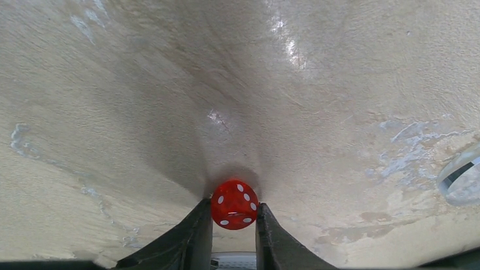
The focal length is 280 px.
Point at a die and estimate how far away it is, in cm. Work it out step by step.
Pixel: (235, 204)
Edge pixels: (235, 179), (235, 229)
Span in the image = 229 - 179 = 50 px
Real span ~ 2.5 cm
Distance from the camera = focal length * real span / span in the image = 280 * 2.5 / 50 = 14.0 cm
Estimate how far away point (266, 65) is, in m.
0.093
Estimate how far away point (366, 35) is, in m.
0.090
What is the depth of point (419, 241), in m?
0.232
